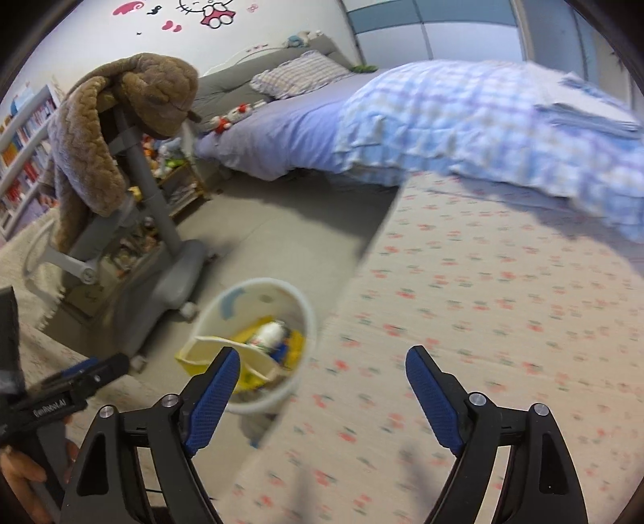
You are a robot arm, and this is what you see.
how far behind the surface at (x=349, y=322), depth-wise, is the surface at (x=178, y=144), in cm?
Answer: 85.1 cm
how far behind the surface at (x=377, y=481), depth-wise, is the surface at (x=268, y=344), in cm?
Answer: 19.2 cm
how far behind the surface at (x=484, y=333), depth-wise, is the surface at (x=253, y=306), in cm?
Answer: 17.7 cm
